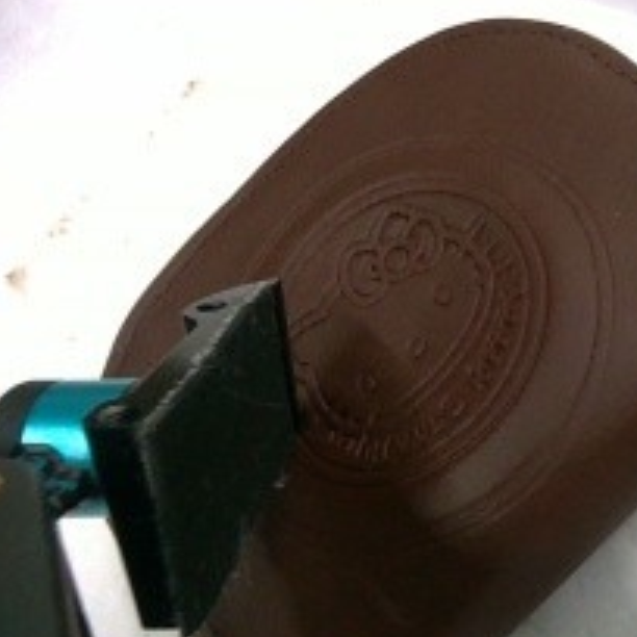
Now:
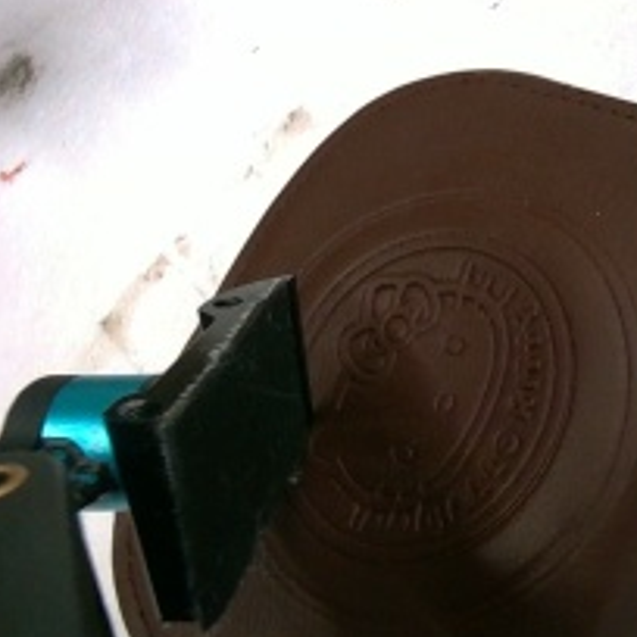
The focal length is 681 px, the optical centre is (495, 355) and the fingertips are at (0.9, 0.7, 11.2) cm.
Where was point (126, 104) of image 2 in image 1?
[36, 73]
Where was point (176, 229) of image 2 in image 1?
[80, 186]
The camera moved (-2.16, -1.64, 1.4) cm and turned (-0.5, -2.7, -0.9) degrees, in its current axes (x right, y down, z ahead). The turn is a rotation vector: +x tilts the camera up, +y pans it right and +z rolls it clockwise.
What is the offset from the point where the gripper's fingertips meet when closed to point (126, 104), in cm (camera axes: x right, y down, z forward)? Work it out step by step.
In image 1: (36, 73)
Lens distortion: small
Corrected for the turn = (36, 73) rotated by (0.5, 2.7, 0.9) degrees = (84, 68)
Disparity in x = 84 − 126 = -42 px
Pixels from centre = 84 − 495 = -411 px
Depth = (focal length × move right − pixels from centre × move ahead) / disparity = (681 × (-2.16) − (-411) × 1.4) / (-42) = (-1470.96 − (-575.4)) / (-42) = -895.56 / (-42) = 21.3 cm
Right of the camera ≈ -11.7 cm
Down from the camera ≈ -7.9 cm
Offset = (right, down, depth) − fingertips = (-11.7, -7.9, 21.3) − (0.9, 0.7, 11.2) = (-12.6, -8.6, 10.1) cm
Would closing now pinch that exact spot? no
